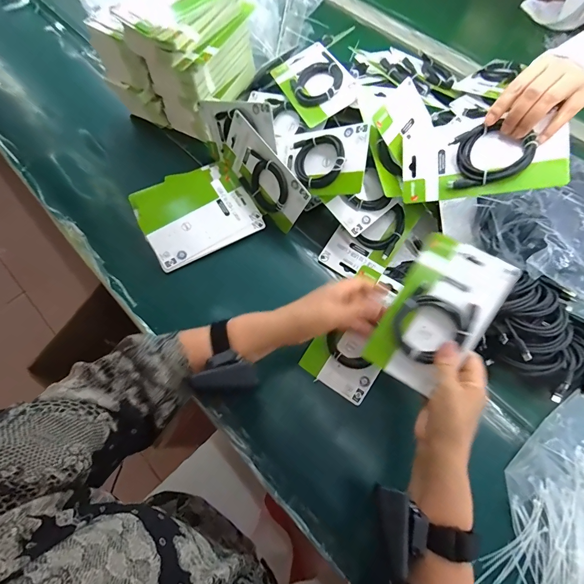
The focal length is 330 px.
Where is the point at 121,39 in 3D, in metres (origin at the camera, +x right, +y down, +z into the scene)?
(-0.284, -0.421, 0.556)

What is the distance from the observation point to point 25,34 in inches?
35.88

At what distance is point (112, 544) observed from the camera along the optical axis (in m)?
0.23

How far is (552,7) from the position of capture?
85.6cm

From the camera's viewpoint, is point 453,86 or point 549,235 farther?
point 453,86

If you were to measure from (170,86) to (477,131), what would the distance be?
49.9cm

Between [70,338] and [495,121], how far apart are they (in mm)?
889

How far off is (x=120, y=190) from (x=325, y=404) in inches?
21.99

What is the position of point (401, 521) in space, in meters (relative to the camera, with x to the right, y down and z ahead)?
(0.101, 0.211, 0.308)

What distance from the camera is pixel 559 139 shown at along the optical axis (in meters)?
0.39

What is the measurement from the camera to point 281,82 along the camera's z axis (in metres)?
0.58

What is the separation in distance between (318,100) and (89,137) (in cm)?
46.8

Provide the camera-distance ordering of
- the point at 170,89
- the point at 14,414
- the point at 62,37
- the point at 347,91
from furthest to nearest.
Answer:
1. the point at 62,37
2. the point at 170,89
3. the point at 347,91
4. the point at 14,414

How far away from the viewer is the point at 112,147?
2.326 feet

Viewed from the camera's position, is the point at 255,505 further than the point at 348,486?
Yes

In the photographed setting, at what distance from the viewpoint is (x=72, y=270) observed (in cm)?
247.8

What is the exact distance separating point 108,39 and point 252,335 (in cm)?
57.8

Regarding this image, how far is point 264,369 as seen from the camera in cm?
47.5

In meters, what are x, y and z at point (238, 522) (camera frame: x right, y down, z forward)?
(-0.097, 0.417, 0.605)

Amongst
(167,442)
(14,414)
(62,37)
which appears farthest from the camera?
(62,37)

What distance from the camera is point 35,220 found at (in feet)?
7.19

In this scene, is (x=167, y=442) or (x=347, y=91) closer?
(x=347, y=91)

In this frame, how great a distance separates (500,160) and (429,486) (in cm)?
38.3
